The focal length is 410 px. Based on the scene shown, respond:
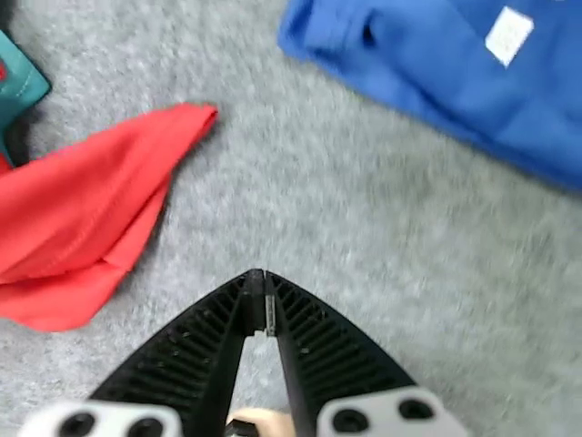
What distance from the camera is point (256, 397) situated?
223 mm

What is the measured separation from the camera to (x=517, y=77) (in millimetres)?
189

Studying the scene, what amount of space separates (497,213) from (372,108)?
80 millimetres

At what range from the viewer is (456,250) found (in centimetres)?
20.6

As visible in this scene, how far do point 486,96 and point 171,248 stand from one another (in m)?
0.16

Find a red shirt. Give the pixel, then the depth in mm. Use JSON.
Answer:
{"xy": [83, 228], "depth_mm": 180}

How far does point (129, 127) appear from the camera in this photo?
0.18 metres

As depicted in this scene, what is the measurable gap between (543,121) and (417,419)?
0.16m

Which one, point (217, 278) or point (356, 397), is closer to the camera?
point (356, 397)

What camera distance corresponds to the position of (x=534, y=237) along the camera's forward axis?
0.20 metres

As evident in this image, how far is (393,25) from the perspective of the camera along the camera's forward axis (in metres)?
0.18

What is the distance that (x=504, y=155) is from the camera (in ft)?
0.64

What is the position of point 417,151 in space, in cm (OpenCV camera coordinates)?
(6.6, -3.0, 19.8)

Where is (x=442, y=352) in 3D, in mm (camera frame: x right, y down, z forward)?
(84, 72, 215)

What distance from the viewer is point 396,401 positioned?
0.08 metres

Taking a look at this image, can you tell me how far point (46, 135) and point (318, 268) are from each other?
149 mm

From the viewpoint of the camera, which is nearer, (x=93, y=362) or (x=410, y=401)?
(x=410, y=401)

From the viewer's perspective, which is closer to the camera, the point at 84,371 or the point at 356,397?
the point at 356,397
